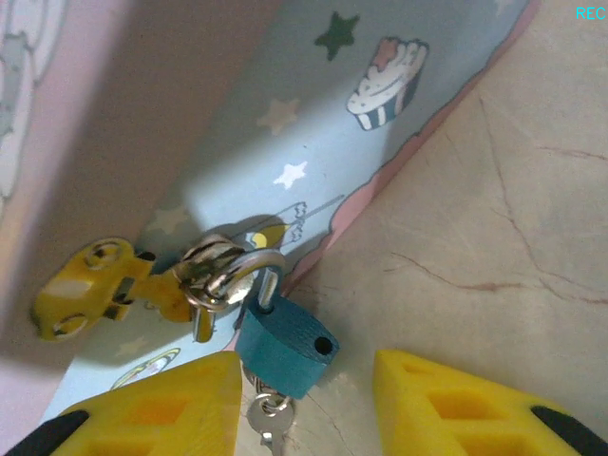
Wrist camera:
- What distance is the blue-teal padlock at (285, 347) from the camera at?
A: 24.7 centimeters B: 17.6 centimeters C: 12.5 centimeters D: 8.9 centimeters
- D
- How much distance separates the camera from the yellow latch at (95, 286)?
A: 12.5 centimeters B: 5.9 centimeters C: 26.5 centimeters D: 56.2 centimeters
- B
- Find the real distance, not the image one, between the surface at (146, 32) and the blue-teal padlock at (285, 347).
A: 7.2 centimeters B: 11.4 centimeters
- A
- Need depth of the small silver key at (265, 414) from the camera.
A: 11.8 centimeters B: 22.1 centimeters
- A
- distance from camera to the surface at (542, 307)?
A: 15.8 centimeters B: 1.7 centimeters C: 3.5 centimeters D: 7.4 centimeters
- D
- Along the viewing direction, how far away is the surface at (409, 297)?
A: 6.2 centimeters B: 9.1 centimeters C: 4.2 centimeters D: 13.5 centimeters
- B
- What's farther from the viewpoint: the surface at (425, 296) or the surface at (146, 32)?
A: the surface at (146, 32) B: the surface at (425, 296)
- B
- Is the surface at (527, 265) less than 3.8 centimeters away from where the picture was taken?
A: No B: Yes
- A
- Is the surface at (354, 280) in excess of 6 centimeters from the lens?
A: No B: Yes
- B
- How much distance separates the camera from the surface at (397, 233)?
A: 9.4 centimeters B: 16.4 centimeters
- A
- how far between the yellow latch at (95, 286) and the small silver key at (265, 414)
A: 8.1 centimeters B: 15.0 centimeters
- A
